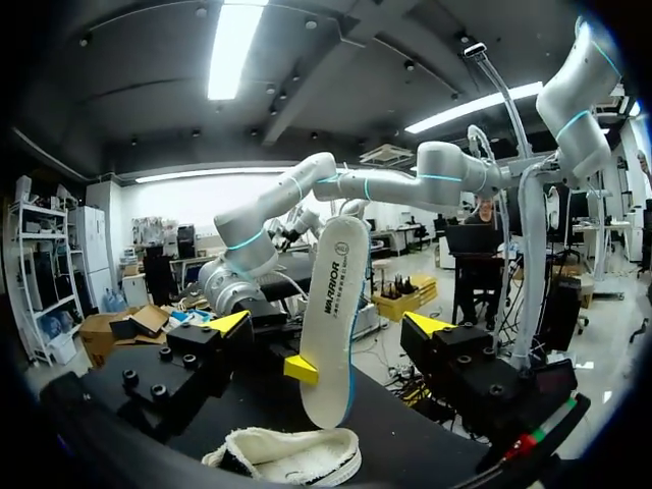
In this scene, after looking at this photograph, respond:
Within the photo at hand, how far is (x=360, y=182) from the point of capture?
22.72 inches

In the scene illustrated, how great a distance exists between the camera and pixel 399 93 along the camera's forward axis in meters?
3.096

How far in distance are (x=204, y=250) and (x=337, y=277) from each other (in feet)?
14.952

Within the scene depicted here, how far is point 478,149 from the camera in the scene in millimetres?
635

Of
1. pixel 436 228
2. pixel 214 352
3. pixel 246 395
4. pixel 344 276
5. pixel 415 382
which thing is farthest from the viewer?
pixel 436 228

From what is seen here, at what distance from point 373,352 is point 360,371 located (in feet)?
4.596

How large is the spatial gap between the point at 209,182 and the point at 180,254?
164.4cm

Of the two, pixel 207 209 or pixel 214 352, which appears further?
pixel 207 209

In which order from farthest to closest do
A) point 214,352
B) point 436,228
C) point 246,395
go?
point 436,228 > point 246,395 > point 214,352

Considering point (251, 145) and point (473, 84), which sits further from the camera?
point (251, 145)

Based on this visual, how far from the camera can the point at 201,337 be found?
6.5 cm

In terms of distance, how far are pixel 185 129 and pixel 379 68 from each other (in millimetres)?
3648

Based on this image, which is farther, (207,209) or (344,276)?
(207,209)

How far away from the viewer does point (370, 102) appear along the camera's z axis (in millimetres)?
3461

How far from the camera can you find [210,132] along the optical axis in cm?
357.4

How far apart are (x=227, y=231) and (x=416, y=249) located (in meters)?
6.360

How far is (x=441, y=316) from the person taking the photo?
6.551 ft

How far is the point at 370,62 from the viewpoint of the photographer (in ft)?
7.580

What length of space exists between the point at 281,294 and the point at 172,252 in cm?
383.7

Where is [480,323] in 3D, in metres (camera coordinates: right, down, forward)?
(1.486, 0.824, 1.601)

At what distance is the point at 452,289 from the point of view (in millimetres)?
2671

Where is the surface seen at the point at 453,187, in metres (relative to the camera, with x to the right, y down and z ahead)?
(0.306, -0.125, 0.452)

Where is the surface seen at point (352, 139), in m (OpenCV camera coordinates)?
(0.653, -2.644, 5.231)
